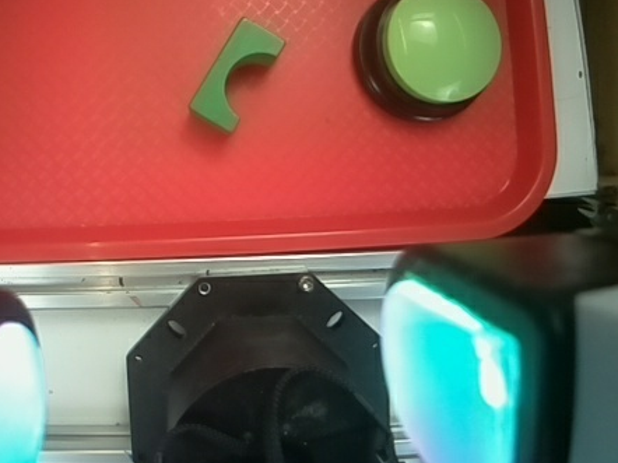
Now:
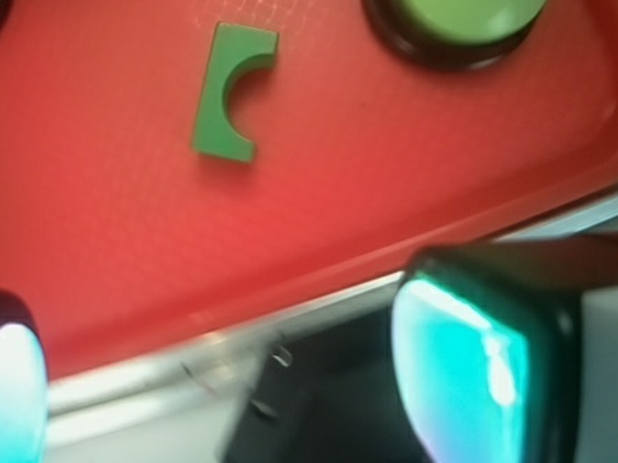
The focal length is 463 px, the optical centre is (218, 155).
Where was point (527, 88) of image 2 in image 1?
[451, 149]
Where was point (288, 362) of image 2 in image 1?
[208, 299]
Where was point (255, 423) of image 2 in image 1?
[167, 340]
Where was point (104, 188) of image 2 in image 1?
[101, 118]
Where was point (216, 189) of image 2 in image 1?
[192, 148]
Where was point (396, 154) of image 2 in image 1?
[339, 166]
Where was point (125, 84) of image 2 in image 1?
[145, 39]
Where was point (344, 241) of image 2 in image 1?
[279, 220]
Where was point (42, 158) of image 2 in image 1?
[55, 76]
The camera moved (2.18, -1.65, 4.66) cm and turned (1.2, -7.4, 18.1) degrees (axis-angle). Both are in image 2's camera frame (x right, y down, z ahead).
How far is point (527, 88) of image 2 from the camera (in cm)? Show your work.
Same point in image 1: (451, 149)
Lens distortion: too large to triangulate
Estimated depth: about 21.9 cm
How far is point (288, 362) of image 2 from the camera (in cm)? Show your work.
Same point in image 1: (208, 299)
Lens distortion: small
Without the rotation = (208, 299) rotated by (-1.2, 7.4, -18.1) degrees = (315, 298)
Parallax in y = 298 - 362 = -64 px
Pixels from centre = 298 - 155 = 143 px
Depth = (focal length * move down - pixels from centre * move ahead) / parallax = (463 * (-1.65) - 143 * 4.66) / (-64) = (-763.95 - 666.38) / (-64) = -1430.33 / (-64) = 22.3 cm
